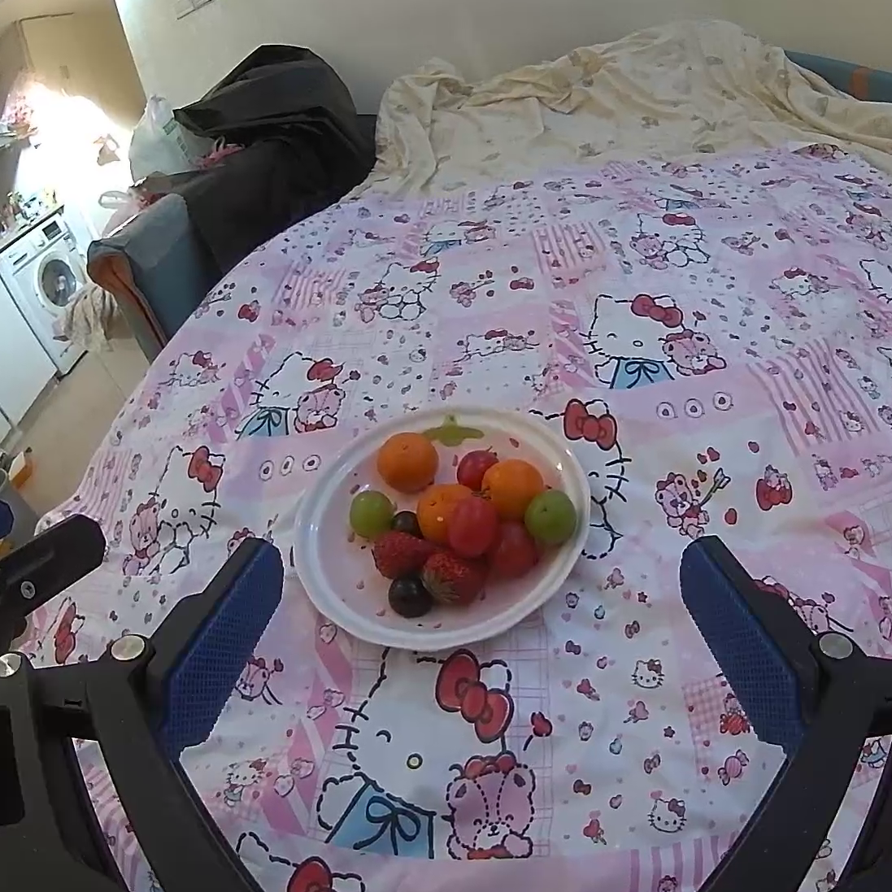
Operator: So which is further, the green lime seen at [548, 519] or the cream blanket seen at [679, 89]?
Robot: cream blanket
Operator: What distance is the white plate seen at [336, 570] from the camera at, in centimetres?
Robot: 31.0
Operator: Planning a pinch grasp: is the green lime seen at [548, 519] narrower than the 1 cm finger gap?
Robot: no
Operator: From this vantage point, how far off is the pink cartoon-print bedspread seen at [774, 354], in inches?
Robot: 14.1
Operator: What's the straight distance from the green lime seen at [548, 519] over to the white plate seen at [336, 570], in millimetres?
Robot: 144
